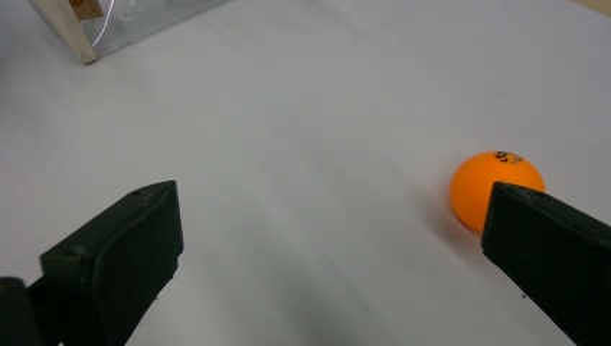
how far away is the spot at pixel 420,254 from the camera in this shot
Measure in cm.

15.7 cm.

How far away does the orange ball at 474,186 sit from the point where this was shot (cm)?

14.4 cm.

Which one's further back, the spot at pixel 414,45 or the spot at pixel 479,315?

The spot at pixel 414,45.

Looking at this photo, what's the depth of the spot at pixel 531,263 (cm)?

7.4 cm.

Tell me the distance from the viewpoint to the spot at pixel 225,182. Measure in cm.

17.9 cm.

